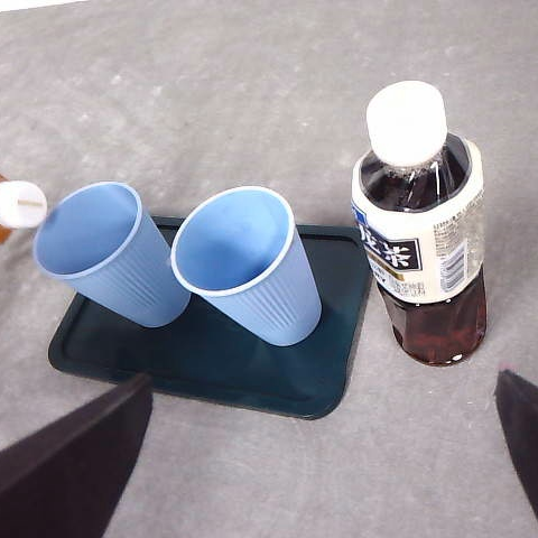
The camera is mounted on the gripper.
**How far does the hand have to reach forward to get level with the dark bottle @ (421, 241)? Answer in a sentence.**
The dark bottle @ (421, 241) lies ahead of the gripper tips, along the gripper axis, by 10.8 cm.

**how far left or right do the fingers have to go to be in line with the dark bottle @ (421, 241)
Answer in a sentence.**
Relative to the jaws, the side-to-side position of the dark bottle @ (421, 241) is 4.3 cm right.

